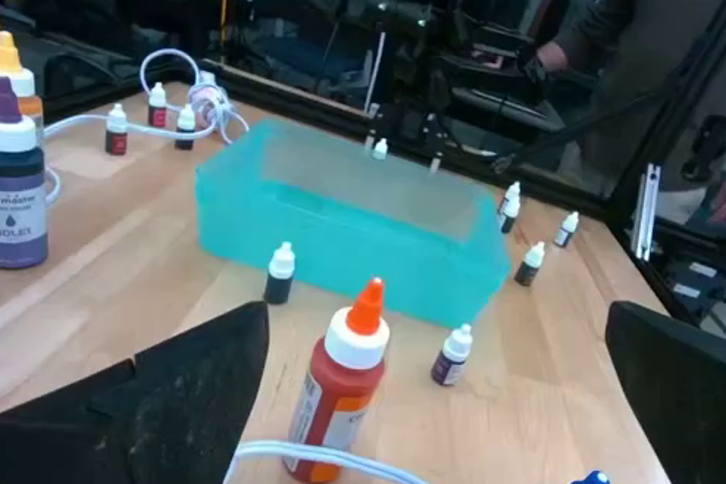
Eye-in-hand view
<question>If the picture were flipped upside down, would the purple bottle @ (6, 158) be above the white cap @ (284, 258)?</question>
<answer>no</answer>
<question>If the purple bottle @ (6, 158) tows the orange bottle @ (346, 368) behind it, which way is the pair heading in the image, left or right?</question>
<answer>left</answer>
<question>If a horizontal line sweeps down the photo from its top edge, which would it touch first, the white cap @ (284, 258) or the purple bottle @ (6, 158)?</question>
<answer>the purple bottle</answer>
<question>To stack the white cap @ (284, 258) on top of the purple bottle @ (6, 158), which way across the picture must the white cap @ (284, 258) be moved, left or right?</question>
<answer>left</answer>
